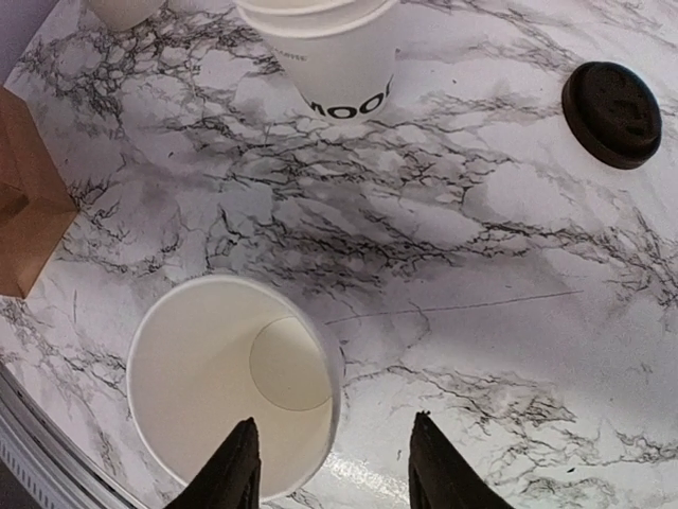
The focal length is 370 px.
(1) From the tips of the fingers, how far is it to the top cup seen at [288, 15]?
Options: 331 mm | 156 mm
Solution: 156 mm
(2) Along the gripper's pointing direction, how far is the fingertip plane from the black lid seen at [610, 108]?
Options: 156 mm | 273 mm
Solution: 156 mm
(3) left or right of the gripper, the black lid seen at [610, 108]?
Options: right | left
Solution: right
